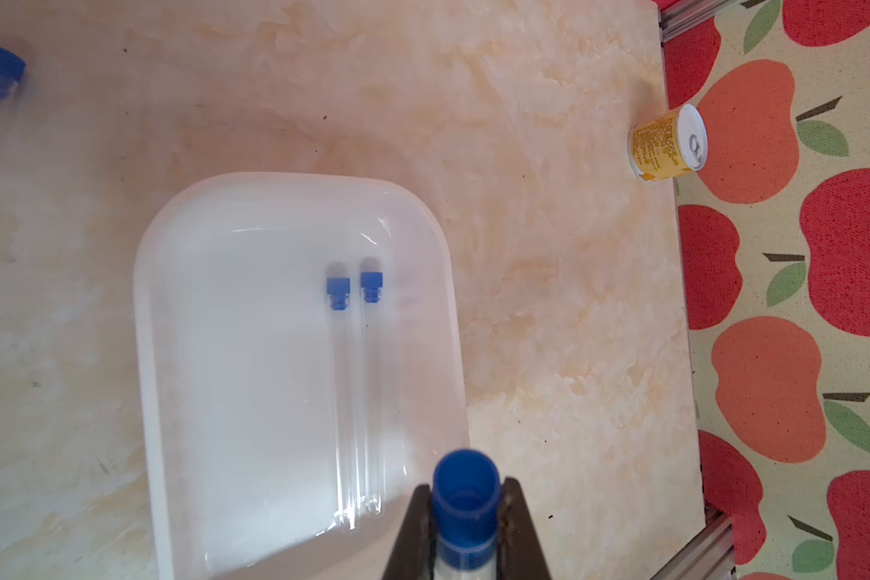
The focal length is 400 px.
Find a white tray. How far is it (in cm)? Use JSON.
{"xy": [242, 246], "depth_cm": 24.8}
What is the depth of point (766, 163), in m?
0.563
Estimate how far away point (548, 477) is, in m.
0.394
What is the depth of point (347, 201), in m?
0.246
